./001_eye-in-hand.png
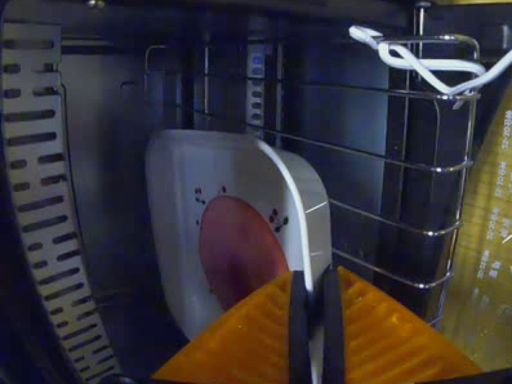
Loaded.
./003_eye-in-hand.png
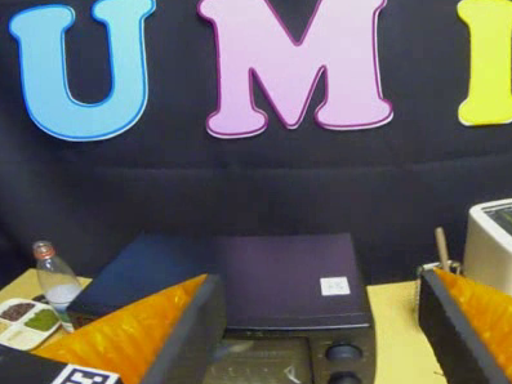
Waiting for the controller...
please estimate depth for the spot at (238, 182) 795 mm
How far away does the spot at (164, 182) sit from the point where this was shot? 802 mm
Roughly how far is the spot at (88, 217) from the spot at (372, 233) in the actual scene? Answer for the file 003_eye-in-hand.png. 588 mm
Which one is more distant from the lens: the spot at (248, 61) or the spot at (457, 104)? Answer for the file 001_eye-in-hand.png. the spot at (248, 61)
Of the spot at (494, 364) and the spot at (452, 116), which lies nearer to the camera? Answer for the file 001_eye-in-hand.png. the spot at (452, 116)
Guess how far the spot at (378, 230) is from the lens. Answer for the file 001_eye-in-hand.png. 164 mm
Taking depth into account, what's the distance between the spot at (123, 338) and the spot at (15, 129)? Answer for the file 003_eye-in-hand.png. 838 mm
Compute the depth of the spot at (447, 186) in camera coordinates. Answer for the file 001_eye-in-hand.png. 138 mm
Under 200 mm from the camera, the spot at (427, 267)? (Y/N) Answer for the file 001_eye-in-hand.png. Y
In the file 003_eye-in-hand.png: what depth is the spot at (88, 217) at 839 mm
